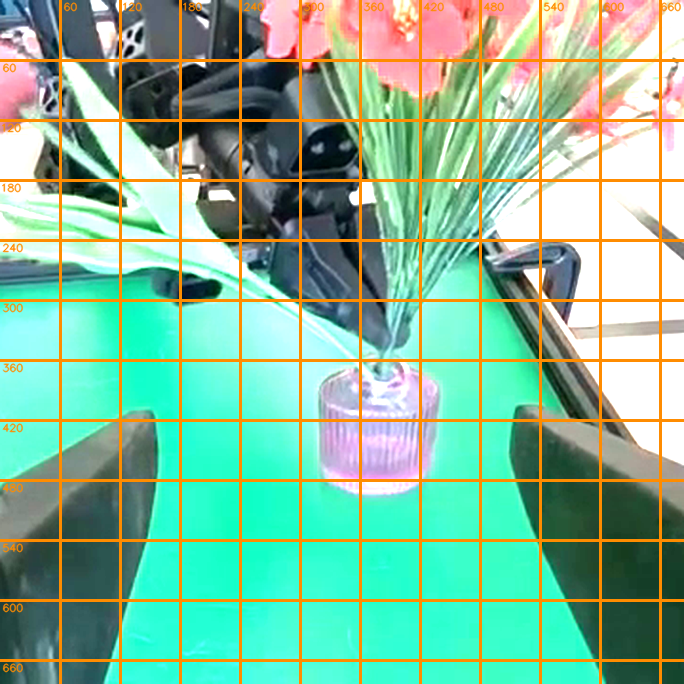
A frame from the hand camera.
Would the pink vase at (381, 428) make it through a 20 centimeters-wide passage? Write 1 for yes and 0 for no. 1
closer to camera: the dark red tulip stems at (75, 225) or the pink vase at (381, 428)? dark red tulip stems
